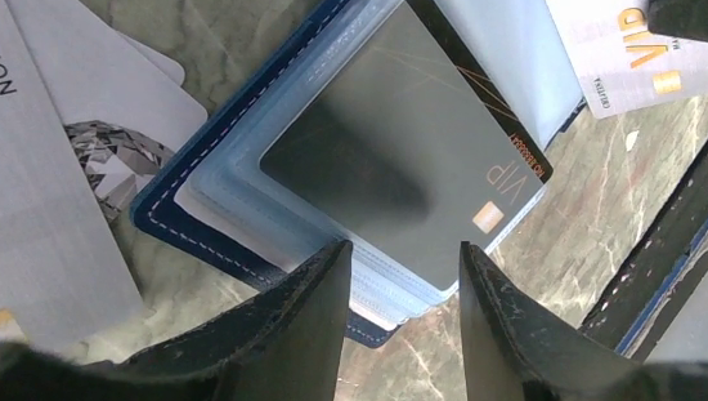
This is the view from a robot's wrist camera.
farther object (the spot at (549,324) | the spot at (13,190)): The spot at (13,190).
lens-to-spot at (421,212) distance: 157 millimeters.
depth to the spot at (350,285): 156 millimeters.
est. distance the spot at (92,54) to the spot at (458,94): 83 millimeters.
depth order the spot at (458,94) vs the spot at (92,54) - farther: The spot at (458,94).
the spot at (461,124) observed depth: 148 millimeters.
